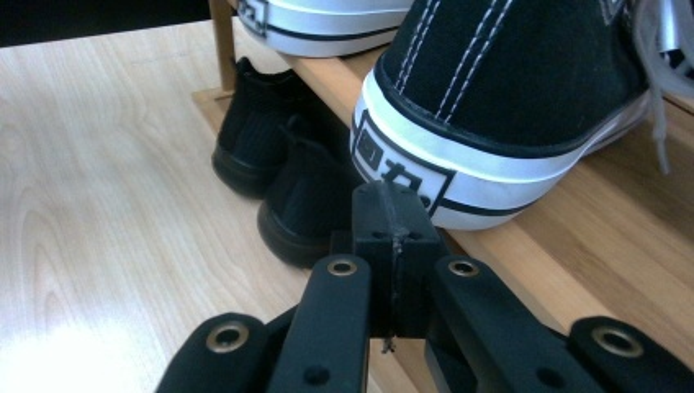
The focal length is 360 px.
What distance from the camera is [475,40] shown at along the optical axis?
114 millimetres

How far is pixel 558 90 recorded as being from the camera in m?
0.117

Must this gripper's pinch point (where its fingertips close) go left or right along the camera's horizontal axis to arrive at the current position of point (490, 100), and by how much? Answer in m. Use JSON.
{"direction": "right", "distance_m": 0.039}

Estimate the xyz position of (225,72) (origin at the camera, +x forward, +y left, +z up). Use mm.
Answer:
(424, 145, 147)

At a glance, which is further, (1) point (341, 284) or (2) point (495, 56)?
(2) point (495, 56)

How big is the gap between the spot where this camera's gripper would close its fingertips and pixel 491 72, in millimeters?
61

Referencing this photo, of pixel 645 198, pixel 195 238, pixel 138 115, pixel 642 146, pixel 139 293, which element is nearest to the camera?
pixel 645 198

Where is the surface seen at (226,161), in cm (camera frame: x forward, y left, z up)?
(31.8, 10.7, 3.1)

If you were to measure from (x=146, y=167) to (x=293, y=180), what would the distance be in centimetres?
19.3

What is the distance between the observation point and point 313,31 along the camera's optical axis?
17.4 centimetres

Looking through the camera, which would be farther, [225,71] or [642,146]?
[225,71]

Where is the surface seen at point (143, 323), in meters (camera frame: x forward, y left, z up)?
(0.268, 0.154, -0.097)

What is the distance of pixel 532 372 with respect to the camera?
4.9 centimetres

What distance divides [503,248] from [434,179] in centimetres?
3.8

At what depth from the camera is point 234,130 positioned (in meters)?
0.304

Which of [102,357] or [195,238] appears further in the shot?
[195,238]

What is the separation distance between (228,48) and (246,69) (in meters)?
0.153

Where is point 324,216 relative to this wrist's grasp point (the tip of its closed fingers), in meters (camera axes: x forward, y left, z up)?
(0.158, 0.025, -0.009)

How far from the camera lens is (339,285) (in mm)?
71

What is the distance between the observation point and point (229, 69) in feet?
1.390

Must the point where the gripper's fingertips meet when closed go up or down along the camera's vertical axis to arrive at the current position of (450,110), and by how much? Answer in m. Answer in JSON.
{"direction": "up", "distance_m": 0.035}

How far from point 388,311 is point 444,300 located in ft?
0.064

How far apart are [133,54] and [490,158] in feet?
1.704

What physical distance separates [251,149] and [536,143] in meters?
0.237

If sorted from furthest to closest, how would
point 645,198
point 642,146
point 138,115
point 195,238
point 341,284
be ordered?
1. point 138,115
2. point 195,238
3. point 642,146
4. point 645,198
5. point 341,284

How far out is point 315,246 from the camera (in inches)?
11.15

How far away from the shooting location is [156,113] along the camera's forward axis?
41.2cm
